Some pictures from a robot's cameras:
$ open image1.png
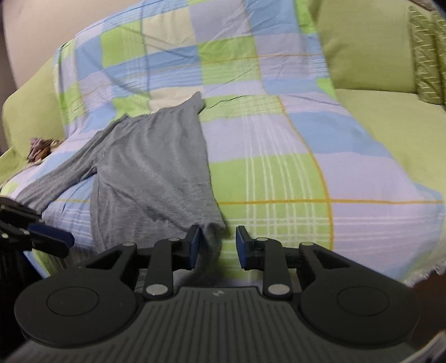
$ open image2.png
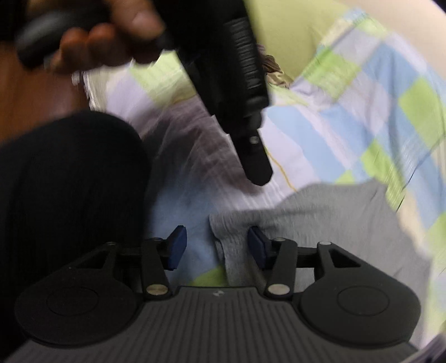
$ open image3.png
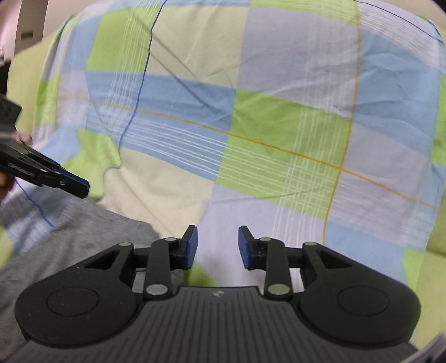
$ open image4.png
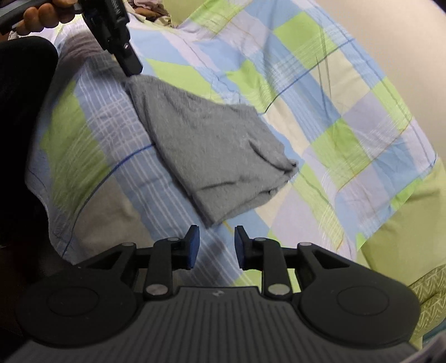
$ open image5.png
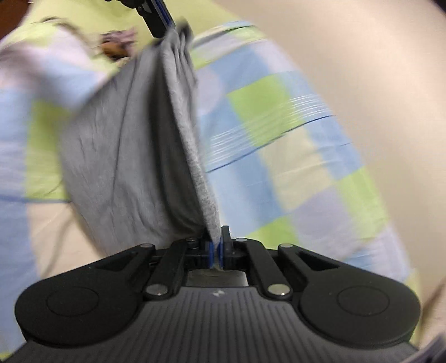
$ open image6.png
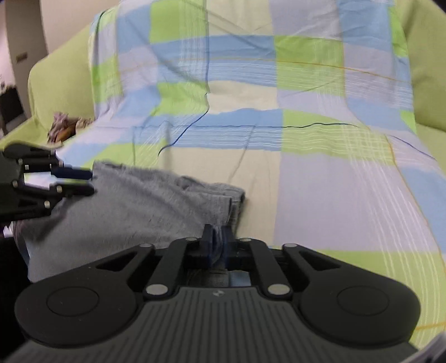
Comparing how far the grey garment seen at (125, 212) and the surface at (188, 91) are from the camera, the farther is the surface at (188, 91).
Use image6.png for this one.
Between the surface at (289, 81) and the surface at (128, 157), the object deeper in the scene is the surface at (289, 81).
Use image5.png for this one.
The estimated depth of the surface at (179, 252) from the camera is 8.4 centimetres.
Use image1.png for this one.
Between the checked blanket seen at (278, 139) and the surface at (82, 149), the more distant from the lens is the surface at (82, 149).
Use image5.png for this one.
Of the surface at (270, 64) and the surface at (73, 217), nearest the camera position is the surface at (73, 217).
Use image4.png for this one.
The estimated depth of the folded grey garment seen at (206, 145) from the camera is 27.8 centimetres.
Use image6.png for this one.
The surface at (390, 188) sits 18.1 centimetres from the camera.
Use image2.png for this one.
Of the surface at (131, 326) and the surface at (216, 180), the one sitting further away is the surface at (216, 180).
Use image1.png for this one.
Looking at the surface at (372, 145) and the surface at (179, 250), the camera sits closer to the surface at (179, 250).
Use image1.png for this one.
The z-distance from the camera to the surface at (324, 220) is 15.5 centimetres.
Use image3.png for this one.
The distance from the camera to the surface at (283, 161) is 28.5 centimetres.
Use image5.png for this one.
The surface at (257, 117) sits 53.9 centimetres from the camera.
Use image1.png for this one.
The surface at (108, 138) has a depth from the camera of 45.7 centimetres.
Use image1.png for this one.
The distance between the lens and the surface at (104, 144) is 42.9 centimetres.
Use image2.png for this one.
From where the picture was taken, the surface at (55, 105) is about 77.9 centimetres away.
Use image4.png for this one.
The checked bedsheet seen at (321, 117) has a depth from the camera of 57.1 centimetres.
